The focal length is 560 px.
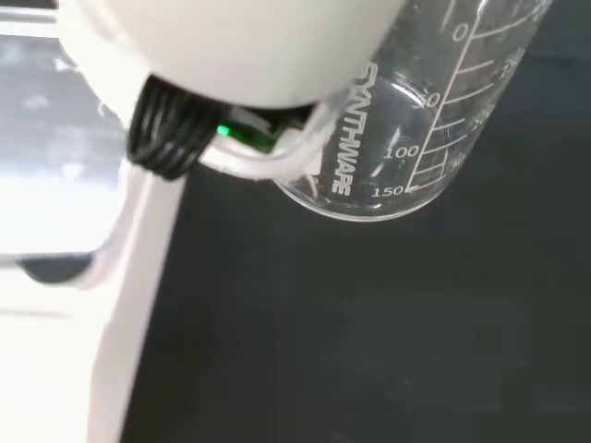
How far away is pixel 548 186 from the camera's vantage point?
0.344 metres

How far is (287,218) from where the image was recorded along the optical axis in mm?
314

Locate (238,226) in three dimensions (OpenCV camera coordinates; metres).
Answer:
(-0.032, 0.002, 0.307)

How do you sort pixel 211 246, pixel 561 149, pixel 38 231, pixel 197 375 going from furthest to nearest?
1. pixel 561 149
2. pixel 211 246
3. pixel 197 375
4. pixel 38 231

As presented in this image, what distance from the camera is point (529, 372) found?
26.1cm

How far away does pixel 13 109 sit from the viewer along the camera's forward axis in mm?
249

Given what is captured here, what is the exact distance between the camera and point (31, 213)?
0.213m

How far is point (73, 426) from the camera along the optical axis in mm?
194

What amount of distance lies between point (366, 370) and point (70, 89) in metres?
0.186

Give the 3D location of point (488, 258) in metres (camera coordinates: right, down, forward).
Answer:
(0.102, 0.020, 0.304)

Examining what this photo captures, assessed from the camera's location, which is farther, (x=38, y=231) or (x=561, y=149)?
(x=561, y=149)

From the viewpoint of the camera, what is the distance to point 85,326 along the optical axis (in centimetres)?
20.4

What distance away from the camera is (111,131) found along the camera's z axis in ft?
0.800

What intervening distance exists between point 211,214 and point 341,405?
0.126 meters

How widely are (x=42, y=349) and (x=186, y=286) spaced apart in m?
0.087

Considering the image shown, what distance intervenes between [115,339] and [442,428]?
0.459 feet

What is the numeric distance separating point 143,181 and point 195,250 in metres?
0.063

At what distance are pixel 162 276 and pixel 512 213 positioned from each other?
0.654 feet

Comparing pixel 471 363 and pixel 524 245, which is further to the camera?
pixel 524 245

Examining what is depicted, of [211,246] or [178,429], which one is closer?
[178,429]

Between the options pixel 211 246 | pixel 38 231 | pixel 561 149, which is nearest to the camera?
pixel 38 231

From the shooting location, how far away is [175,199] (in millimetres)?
295

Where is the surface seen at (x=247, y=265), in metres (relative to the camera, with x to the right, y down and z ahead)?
(-0.026, 0.022, 0.291)
